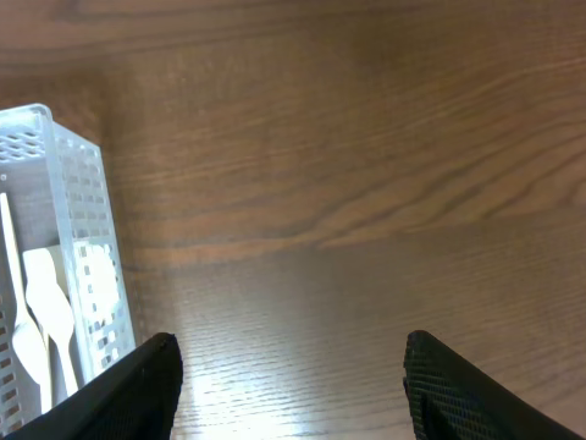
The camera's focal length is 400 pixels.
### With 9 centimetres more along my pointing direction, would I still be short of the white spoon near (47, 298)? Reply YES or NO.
YES

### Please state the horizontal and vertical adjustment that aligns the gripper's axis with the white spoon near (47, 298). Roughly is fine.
left 20 centimetres; down 13 centimetres

